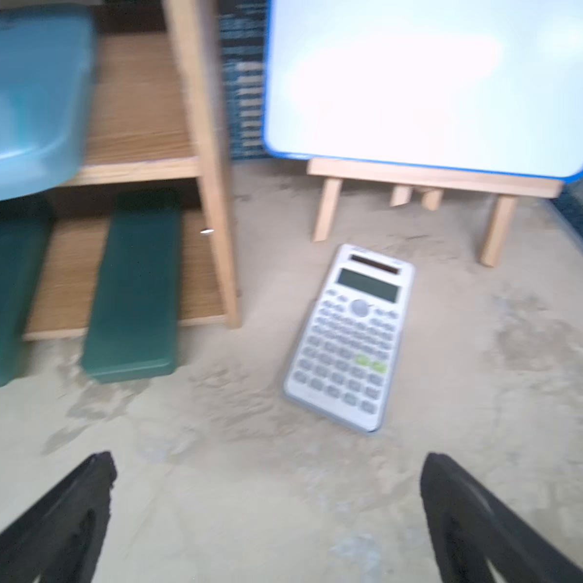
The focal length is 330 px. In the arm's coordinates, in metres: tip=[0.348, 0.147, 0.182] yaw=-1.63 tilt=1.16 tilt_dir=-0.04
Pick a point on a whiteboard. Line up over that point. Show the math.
Whiteboard: at (437, 81)
Going straight down, the gripper lands at: (277, 538)
Error right in the image ≈ 0.145 m
Error up in the image ≈ 0.295 m
Image right, in the arm's axes = (cos(yaw), sin(yaw)) = (cos(-1.63), sin(-1.63)) = (-0.059, -0.998)
Image up, in the arm's axes = (-sin(yaw), cos(yaw)) = (0.998, -0.059)
Move = error right * image right + error up * image up = 0.145 * (-0.059, -0.998) + 0.295 * (0.998, -0.059) = (0.286, -0.162) m
New position = tip + move = (0.348, 0.147) + (0.286, -0.162) = (0.634, -0.015) m
Distance to move = sqrt(0.286^2 + (-0.162)^2) = 0.329 m
Lined up to begin with (within 0.02 m)? 0.329 >= 0.02, so no
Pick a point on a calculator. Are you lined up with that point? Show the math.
Calculator: at (351, 338)
Going straight down, the gripper lands at: (277, 538)
Error right in the image ≈ 0.068 m
Error up in the image ≈ 0.136 m
Image right, in the arm's axes = (cos(yaw), sin(yaw)) = (cos(-1.63), sin(-1.63)) = (-0.059, -0.998)
Image up, in the arm's axes = (-sin(yaw), cos(yaw)) = (0.998, -0.059)
Move = error right * image right + error up * image up = 0.068 * (-0.059, -0.998) + 0.136 * (0.998, -0.059) = (0.132, -0.076) m
New position = tip + move = (0.348, 0.147) + (0.132, -0.076) = (0.480, 0.071) m
Distance to move = sqrt(0.132^2 + (-0.076)^2) = 0.152 m
Lined up (within 0.02 m)? 0.152 >= 0.02, so no
